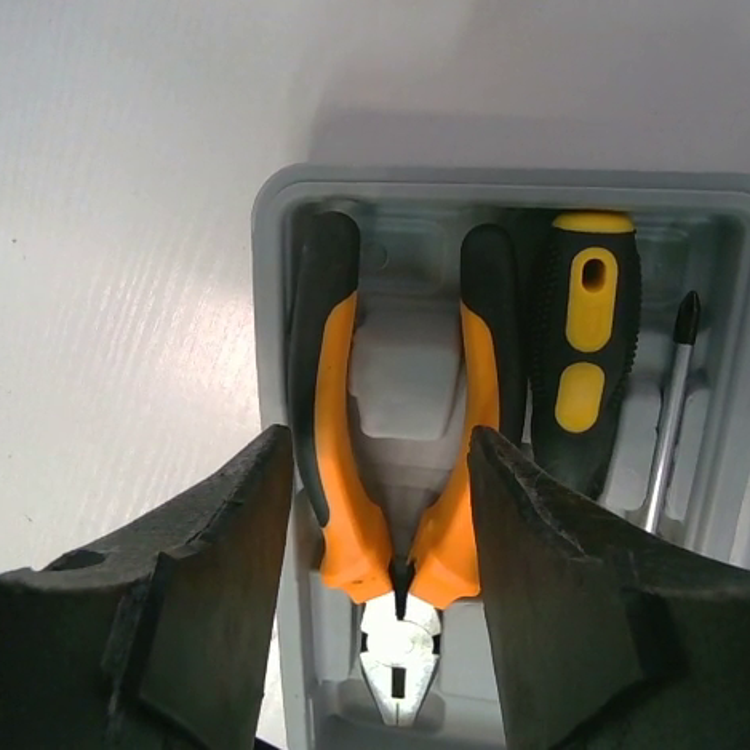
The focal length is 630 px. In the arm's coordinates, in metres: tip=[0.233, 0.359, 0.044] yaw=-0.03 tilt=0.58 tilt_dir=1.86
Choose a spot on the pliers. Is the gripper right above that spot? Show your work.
Pliers: pixel (398, 630)
Going straight down, the gripper lands at: (391, 410)
Gap right in the picture ≈ 0.003 m
Gap up in the picture ≈ -0.070 m
Picture right, in the arm's axes = (cos(yaw), sin(yaw)) = (cos(-0.03), sin(-0.03)) = (1.000, -0.030)
Picture up, in the arm's axes = (-sin(yaw), cos(yaw)) = (0.030, 1.000)
Move = gap right × picture right + gap up × picture up = 0.003 × (1.000, -0.030) + (-0.070) × (0.030, 1.000) = (0.001, -0.070) m
New position = tip + move = (0.233, 0.359) + (0.001, -0.070) = (0.234, 0.289) m
Distance to move = √(0.001² + (-0.070)²) = 0.070 m
Lined up (within 0.02 m)? 0.070 ≥ 0.02, so no
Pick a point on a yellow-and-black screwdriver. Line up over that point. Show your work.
Yellow-and-black screwdriver: pixel (586, 298)
Going straight down, the gripper lands at: (391, 410)
Gap right in the picture ≈ 0.044 m
Gap up in the picture ≈ 0.034 m
Picture right, in the arm's axes = (cos(yaw), sin(yaw)) = (cos(-0.03), sin(-0.03)) = (1.000, -0.030)
Picture up, in the arm's axes = (-sin(yaw), cos(yaw)) = (0.030, 1.000)
Move = gap right × picture right + gap up × picture up = 0.044 × (1.000, -0.030) + 0.034 × (0.030, 1.000) = (0.045, 0.033) m
New position = tip + move = (0.233, 0.359) + (0.045, 0.033) = (0.278, 0.392) m
Distance to move = √(0.045² + 0.033²) = 0.056 m
Lined up to begin with (within 0.02 m)? 0.056 ≥ 0.02, so no
